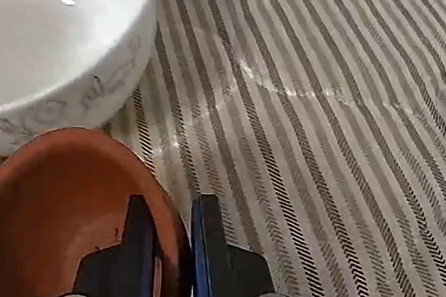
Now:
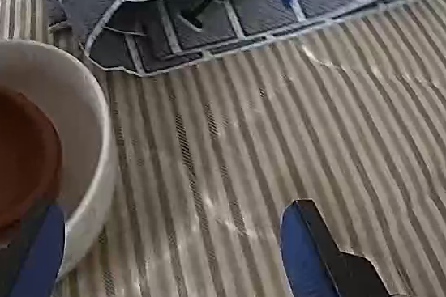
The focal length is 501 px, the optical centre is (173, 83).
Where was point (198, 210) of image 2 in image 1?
[235, 73]
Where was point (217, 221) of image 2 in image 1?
[255, 83]
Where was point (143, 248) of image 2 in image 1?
[179, 109]
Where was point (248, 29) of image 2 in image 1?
out of view
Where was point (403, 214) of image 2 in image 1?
[438, 77]
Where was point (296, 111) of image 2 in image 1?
out of view
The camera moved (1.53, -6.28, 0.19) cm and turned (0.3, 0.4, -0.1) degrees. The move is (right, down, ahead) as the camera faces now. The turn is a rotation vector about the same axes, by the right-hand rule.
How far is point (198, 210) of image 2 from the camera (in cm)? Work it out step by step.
In image 1: (235, 73)
Lens distortion: small
With the camera's turn undone = (235, 73) rotated by (-0.3, -0.4, 0.1) degrees = (231, 76)
Shift in y = 76 − 210 = -134 px
Pixels from centre = 76 − 83 = -7 px
Depth = (focal length × move down − pixels from centre × move ahead) ÷ shift = (501 × (-6.28) − (-7) × 0.19) ÷ (-134) = (-3146.28 − (-1.33)) ÷ (-134) = -3144.95 ÷ (-134) = 23.5 cm
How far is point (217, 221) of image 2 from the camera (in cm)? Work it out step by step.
In image 1: (255, 83)
Lens distortion: too large to triangulate
Estimated depth ≈ 22.2 cm
